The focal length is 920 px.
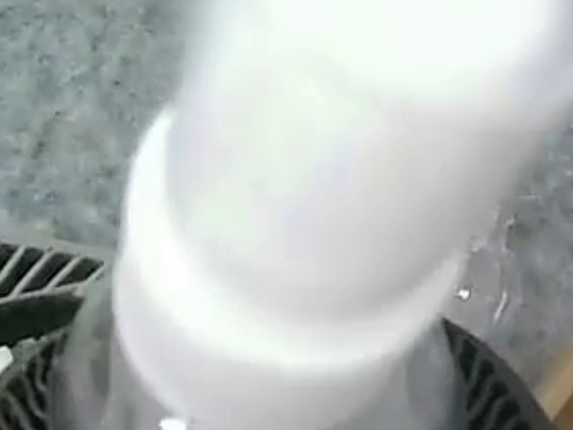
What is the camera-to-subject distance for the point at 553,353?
11.95 inches

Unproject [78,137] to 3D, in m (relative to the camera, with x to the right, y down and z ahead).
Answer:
(-0.074, -0.028, 0.327)

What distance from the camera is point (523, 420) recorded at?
107 mm

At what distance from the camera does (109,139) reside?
327 millimetres

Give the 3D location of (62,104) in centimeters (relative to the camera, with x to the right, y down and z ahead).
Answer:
(-8.1, -4.0, 33.1)

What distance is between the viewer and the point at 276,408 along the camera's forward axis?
0.088m

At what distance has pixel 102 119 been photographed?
330 mm

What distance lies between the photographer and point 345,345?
0.260 ft

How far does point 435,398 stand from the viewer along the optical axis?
0.110m

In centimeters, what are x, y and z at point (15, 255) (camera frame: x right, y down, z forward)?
(-4.8, 0.7, 16.4)

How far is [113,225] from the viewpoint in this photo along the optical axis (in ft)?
1.032

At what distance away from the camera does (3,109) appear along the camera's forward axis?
1.082 ft
